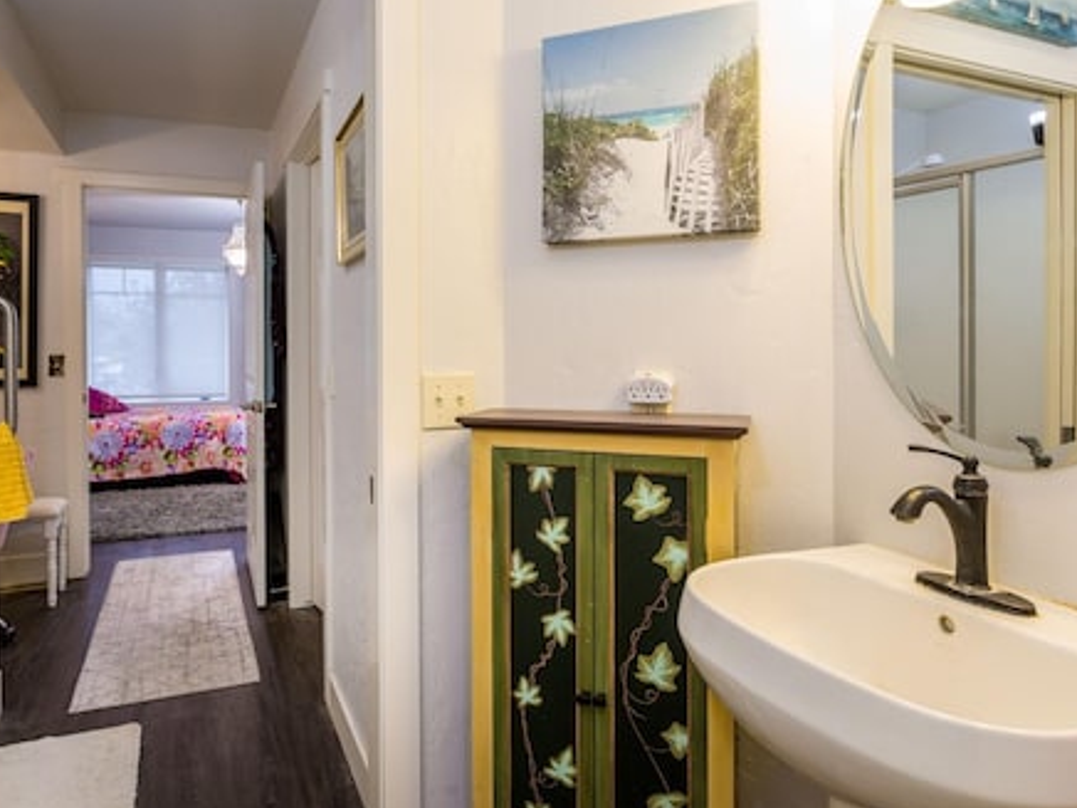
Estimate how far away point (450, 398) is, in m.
1.434
